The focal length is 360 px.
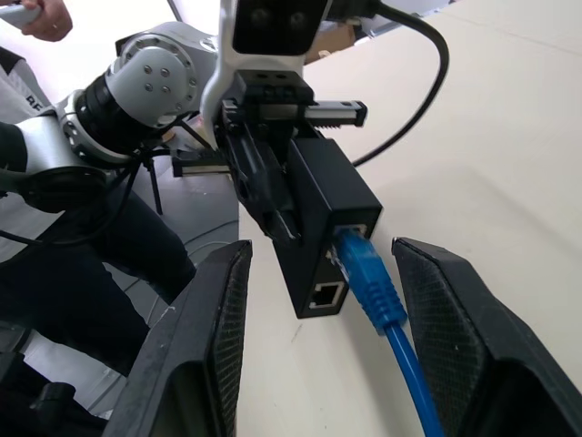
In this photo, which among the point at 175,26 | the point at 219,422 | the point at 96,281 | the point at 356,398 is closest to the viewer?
the point at 219,422

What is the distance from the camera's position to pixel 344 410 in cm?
18.9

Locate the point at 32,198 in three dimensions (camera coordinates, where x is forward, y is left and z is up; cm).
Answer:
(28.2, 20.2, 1.6)

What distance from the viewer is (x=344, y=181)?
120mm

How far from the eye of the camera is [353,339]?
216 millimetres

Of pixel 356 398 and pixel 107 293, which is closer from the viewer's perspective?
pixel 356 398

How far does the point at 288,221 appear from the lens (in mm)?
129

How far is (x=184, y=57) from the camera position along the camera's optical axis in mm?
233

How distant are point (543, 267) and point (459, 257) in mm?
165

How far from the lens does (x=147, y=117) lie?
9.99 inches

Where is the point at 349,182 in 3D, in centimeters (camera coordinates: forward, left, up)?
(12.0, -2.1, 1.2)

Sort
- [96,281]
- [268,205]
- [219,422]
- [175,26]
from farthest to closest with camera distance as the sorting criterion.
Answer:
[96,281], [175,26], [268,205], [219,422]

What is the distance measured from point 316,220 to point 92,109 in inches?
8.51

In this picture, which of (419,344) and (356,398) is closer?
(419,344)

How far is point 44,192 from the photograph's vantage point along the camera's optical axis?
10.98 inches

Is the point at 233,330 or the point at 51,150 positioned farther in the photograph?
the point at 51,150

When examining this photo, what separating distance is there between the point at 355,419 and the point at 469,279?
0.471ft

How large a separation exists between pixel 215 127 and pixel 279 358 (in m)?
0.144

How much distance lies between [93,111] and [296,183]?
197 millimetres

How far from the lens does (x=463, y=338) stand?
0.064m

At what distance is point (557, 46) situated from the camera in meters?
0.381

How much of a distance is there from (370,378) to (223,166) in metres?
0.139

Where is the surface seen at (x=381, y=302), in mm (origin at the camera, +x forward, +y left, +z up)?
(92, -24, -22)
